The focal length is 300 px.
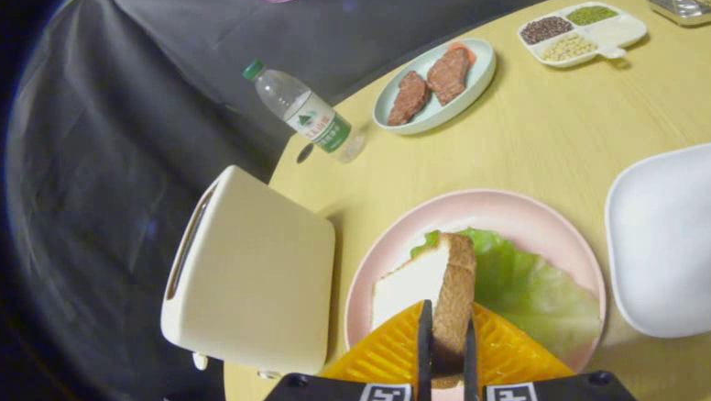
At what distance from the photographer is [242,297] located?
24.6 cm

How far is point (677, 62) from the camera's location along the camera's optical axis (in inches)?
5.36

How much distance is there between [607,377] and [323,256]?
0.310 metres

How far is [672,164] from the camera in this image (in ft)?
0.395

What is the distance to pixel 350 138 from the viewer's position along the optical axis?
462 millimetres

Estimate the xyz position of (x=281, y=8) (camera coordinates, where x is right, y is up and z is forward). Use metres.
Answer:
(-0.243, 0.543, 0.614)

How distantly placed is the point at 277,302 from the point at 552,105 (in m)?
0.357

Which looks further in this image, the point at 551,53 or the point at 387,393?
the point at 551,53

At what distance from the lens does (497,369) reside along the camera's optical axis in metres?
0.079

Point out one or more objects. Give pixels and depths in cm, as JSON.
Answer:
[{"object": "leafy greens", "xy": [532, 289], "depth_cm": 15.7}, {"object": "toaster", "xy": [252, 284], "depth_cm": 26.0}, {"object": "pink plate", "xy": [565, 229], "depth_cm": 15.6}]

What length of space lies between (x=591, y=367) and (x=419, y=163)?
30.2 cm

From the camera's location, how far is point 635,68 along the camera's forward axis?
0.180m

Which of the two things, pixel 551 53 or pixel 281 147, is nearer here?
pixel 551 53

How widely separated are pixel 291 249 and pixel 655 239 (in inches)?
12.65

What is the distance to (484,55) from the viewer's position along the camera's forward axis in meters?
0.360

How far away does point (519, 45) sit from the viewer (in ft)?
1.123

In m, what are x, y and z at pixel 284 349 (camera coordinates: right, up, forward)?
(-0.079, -0.157, 0.249)

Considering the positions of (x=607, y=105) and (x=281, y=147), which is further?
(x=281, y=147)
